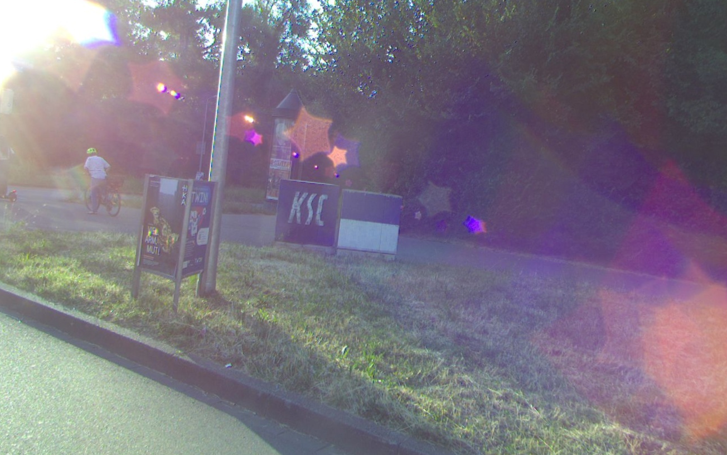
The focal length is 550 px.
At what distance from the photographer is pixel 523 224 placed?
15.8 meters

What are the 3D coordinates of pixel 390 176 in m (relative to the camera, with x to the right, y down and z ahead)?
(0.91, -1.64, 18.38)

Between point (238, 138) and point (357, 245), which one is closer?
point (357, 245)

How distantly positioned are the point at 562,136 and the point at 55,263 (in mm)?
12227

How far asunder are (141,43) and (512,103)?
35.1 m

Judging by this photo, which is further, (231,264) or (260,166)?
(260,166)

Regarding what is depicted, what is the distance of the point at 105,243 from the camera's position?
8925 millimetres

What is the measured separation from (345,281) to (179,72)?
150 ft

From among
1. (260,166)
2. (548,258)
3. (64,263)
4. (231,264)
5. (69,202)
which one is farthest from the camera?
(260,166)

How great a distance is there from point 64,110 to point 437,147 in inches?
1396

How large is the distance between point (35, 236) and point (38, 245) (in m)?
0.67

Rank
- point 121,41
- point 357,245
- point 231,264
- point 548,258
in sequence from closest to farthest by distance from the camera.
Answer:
point 231,264, point 357,245, point 548,258, point 121,41

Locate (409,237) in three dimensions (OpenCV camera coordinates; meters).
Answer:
(1.47, 0.29, 17.32)

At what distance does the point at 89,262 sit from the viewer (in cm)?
716

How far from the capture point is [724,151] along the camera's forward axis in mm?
12980

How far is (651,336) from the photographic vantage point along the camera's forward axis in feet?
20.1

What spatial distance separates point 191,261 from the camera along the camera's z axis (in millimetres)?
5248

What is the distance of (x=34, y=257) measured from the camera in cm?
755

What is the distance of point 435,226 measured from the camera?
17347 mm

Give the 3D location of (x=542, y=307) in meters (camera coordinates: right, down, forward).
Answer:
(2.27, 0.97, 6.96)

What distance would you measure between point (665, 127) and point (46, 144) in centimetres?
4060

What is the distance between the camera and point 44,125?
46.4m

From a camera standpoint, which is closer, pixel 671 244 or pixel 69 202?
pixel 671 244
